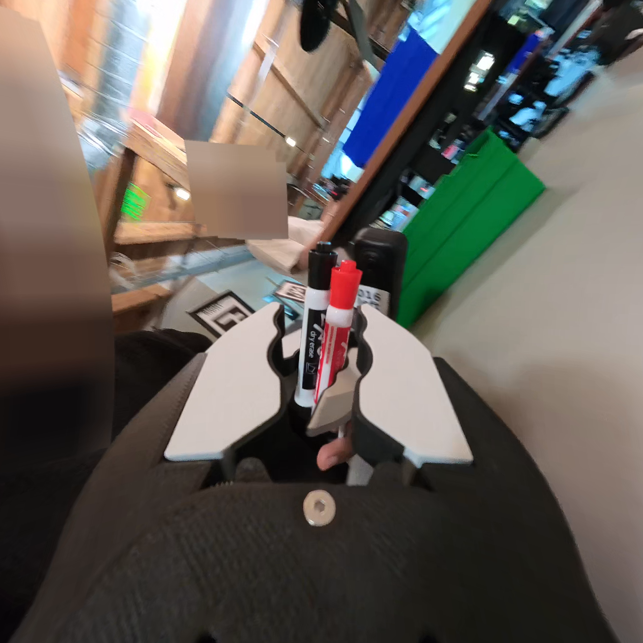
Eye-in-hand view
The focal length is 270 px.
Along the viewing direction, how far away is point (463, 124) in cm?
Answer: approximately 95.4 cm
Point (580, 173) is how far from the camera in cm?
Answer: approximately 28.5 cm
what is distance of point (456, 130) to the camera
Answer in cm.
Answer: approximately 100.7 cm
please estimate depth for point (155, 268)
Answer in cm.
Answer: approximately 403.2 cm
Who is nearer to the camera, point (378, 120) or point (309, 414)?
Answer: point (309, 414)
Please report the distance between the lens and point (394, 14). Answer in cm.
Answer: approximately 473.7 cm
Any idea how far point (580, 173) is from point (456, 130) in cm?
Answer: approximately 94.1 cm
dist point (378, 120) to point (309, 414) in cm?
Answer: approximately 76.6 cm
